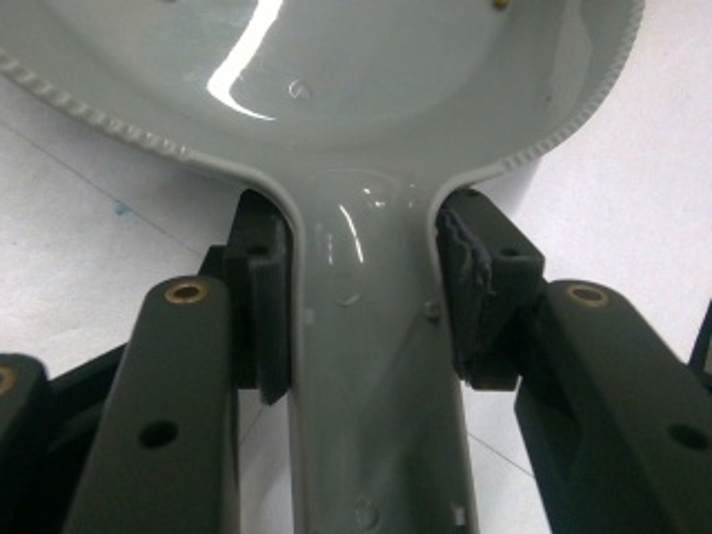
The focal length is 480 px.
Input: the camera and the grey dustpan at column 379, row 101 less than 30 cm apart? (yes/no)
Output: yes
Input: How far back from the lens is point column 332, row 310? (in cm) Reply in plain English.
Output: Point column 332, row 310 is at a depth of 8.5 cm.
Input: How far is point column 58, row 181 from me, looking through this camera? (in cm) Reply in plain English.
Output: Point column 58, row 181 is at a depth of 9.9 cm.
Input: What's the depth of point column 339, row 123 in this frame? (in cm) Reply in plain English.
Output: The distance between the lens and point column 339, row 123 is 11.4 cm.
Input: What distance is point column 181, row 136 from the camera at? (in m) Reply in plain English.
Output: In this image, the depth of point column 181, row 136 is roughly 0.085 m.
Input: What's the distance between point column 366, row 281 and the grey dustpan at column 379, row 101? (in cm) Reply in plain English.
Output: Measured point to point, point column 366, row 281 and the grey dustpan at column 379, row 101 are 5.5 cm apart.
